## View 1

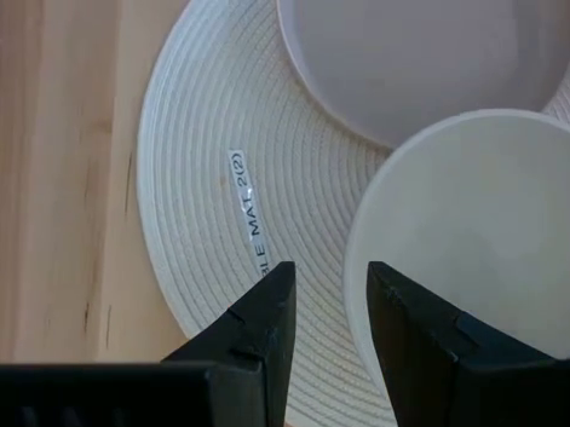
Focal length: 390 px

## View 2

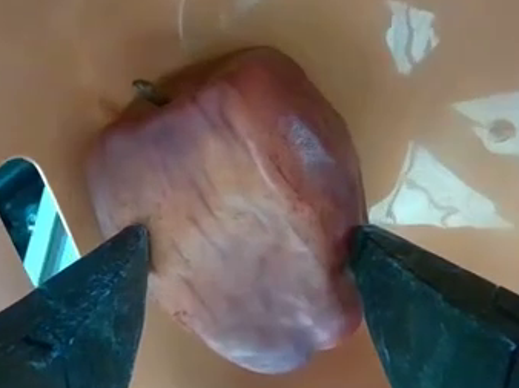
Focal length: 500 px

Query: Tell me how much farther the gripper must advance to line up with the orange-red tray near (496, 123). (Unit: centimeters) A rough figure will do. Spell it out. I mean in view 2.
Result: Two centimetres
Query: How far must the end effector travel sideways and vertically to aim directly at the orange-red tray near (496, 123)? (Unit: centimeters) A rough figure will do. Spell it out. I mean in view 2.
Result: Right: six centimetres, then up: two centimetres
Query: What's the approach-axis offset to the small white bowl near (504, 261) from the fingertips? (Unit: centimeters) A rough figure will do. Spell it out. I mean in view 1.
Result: Twelve centimetres
